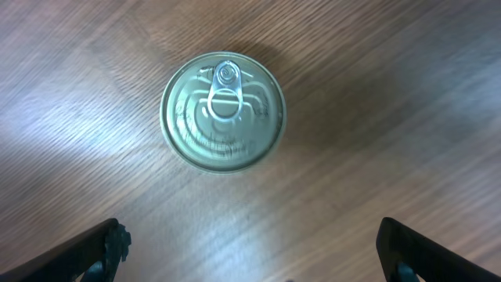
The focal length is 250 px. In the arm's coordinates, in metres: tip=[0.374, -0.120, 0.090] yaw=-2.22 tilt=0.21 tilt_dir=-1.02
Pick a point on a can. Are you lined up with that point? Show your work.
Can: pixel (223, 112)
Where the gripper would land: (240, 163)
Error right in the image ≈ -0.010 m
Error up in the image ≈ 0.034 m
Image right, in the arm's axes = (cos(yaw), sin(yaw)) = (cos(-2.22), sin(-2.22)) = (-0.605, -0.797)
Image up, in the arm's axes = (-sin(yaw), cos(yaw)) = (0.797, -0.605)
Move = error right * image right + error up * image up = -0.010 * (-0.605, -0.797) + 0.034 * (0.797, -0.605) = (0.033, -0.013) m
Goal = tip + move = (0.374, -0.120) + (0.033, -0.013) = (0.407, -0.133) m
Length of the move = sqrt(0.033^2 + (-0.013)^2) = 0.035 m
Lined up (within 0.02 m)? 0.035 >= 0.02, so no
